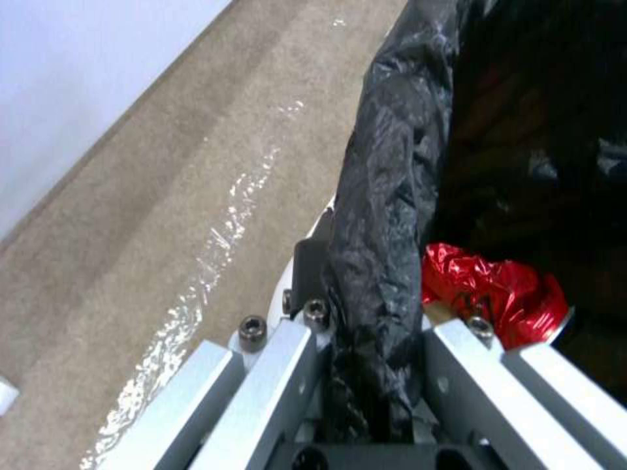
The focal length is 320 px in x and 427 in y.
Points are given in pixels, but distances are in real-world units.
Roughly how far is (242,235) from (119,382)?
9.10 inches

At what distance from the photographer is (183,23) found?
63.3 cm

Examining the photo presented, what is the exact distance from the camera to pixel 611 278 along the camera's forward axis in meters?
0.180

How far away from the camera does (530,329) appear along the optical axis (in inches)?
7.68

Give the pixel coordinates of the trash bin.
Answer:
(392, 196)

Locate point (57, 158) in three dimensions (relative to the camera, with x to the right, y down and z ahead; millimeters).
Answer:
(-392, -88, 485)

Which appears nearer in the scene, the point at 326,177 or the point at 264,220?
the point at 264,220

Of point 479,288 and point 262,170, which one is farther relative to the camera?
point 262,170

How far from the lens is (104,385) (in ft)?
1.363

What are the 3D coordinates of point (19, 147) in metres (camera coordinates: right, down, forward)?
(-0.401, -0.089, 0.433)

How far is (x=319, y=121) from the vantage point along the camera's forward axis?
25.97 inches

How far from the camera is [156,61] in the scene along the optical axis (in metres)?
0.602

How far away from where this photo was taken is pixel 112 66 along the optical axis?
1.703 ft

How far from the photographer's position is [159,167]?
0.559 m

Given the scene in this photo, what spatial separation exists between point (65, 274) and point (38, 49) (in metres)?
0.231

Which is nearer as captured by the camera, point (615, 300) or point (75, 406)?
point (615, 300)

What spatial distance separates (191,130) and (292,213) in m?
0.231

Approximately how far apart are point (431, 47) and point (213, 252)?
45.5cm
